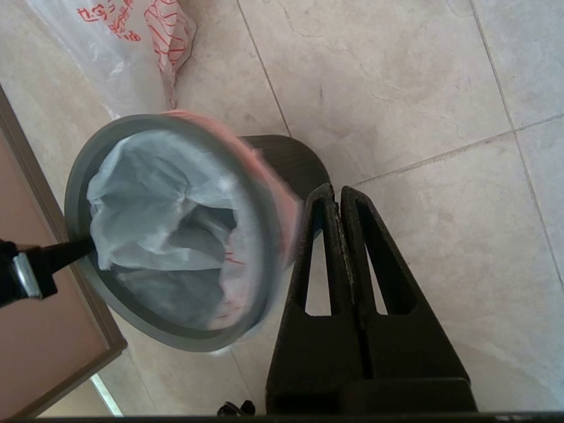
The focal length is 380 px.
Of point (342, 44) and point (63, 336), the one sitting further away is point (63, 336).
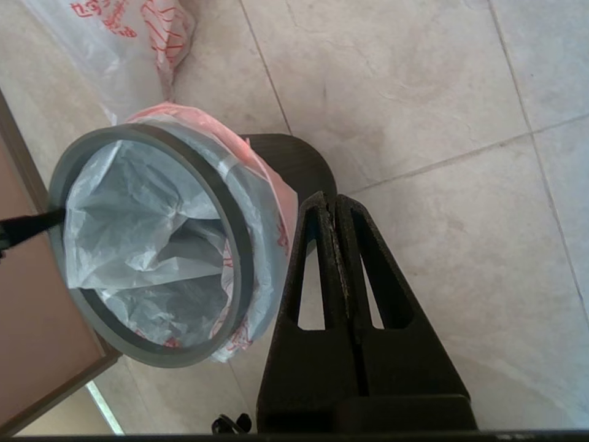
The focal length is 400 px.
Of point (88, 402) and point (401, 158), the one sitting further away is point (88, 402).
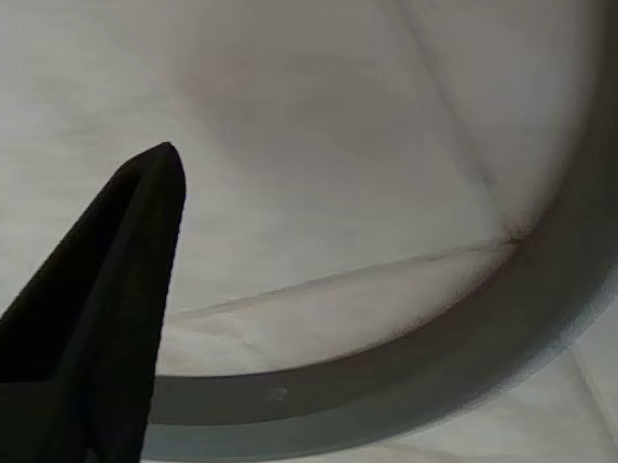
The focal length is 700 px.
Of point (210, 429) and point (35, 236), the one sitting further away is point (210, 429).
